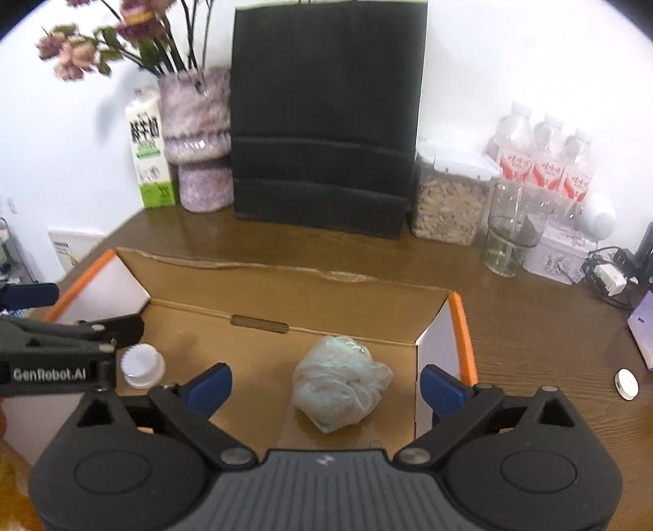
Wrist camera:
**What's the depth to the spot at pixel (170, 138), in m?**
approximately 0.371 m

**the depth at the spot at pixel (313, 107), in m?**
approximately 0.327 m

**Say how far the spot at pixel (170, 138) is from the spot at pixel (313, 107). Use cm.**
approximately 22.4 cm

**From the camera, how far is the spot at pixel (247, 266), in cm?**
approximately 24.5 cm

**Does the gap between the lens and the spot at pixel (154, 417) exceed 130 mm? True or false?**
false

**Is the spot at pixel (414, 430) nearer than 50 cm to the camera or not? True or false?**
true

